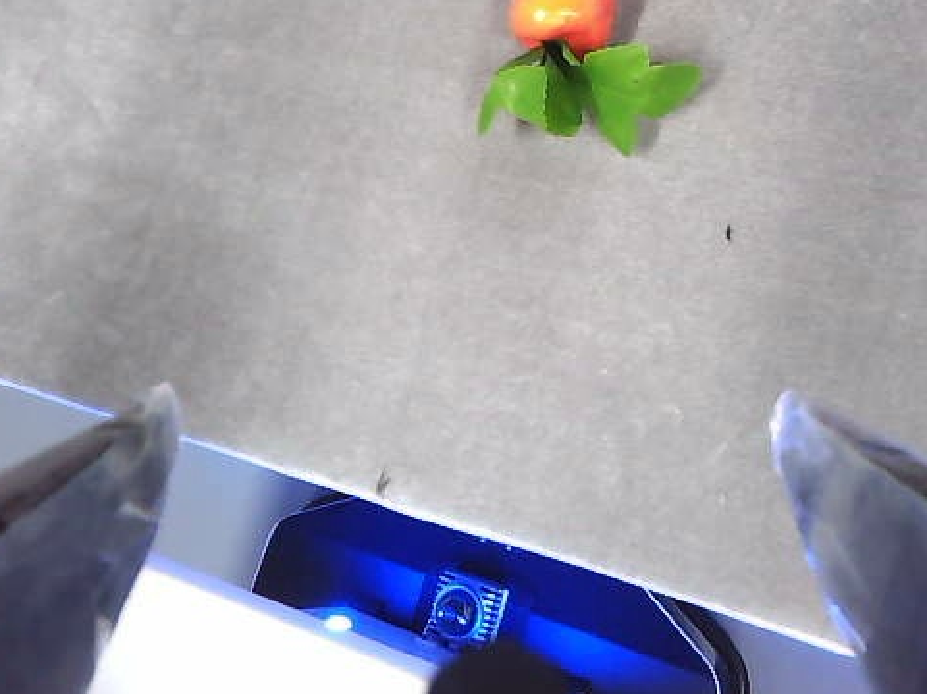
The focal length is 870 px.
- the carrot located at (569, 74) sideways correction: 3.2 cm right
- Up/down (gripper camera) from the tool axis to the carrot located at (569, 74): up
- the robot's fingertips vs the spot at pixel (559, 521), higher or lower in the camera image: higher
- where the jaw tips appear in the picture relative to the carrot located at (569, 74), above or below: below
